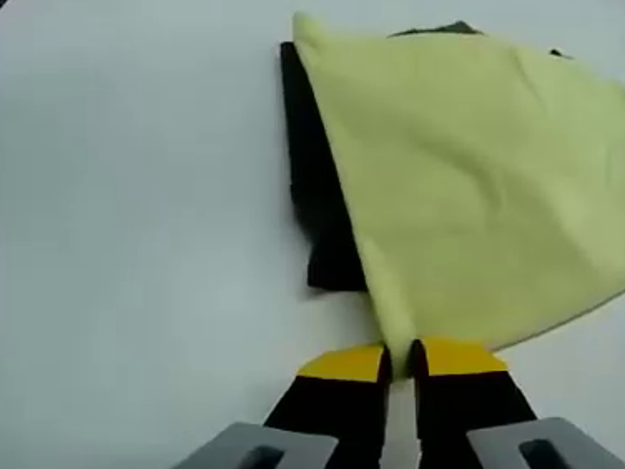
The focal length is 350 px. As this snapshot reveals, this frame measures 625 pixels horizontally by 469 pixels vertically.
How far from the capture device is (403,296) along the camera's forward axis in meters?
0.128

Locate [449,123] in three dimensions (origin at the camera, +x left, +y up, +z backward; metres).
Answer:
(-0.068, 0.055, -0.162)

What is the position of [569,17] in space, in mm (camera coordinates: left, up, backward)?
(-355, 303, -329)

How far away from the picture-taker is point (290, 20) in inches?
8.16

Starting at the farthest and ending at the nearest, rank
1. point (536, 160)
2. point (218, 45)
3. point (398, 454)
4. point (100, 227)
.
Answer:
point (218, 45) → point (536, 160) → point (100, 227) → point (398, 454)

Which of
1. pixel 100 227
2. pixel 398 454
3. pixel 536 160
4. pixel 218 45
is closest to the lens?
pixel 398 454

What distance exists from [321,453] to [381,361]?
4.3cm

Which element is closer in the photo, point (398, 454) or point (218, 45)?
point (398, 454)

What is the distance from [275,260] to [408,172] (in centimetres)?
6.9

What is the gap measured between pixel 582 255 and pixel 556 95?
133mm

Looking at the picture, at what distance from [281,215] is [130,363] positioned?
0.088 metres

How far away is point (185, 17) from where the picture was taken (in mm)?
198

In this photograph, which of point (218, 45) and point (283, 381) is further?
point (218, 45)

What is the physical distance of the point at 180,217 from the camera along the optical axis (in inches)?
5.58

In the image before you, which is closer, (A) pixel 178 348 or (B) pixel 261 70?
(A) pixel 178 348

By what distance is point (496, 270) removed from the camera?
0.135m

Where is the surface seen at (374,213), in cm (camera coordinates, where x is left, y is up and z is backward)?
(-2.5, 0.8, -14.1)

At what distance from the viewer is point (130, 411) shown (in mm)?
107

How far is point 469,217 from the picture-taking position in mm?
144

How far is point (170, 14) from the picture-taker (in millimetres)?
198

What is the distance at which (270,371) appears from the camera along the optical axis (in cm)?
12.2

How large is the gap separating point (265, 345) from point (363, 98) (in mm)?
123

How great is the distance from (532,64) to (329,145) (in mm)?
187
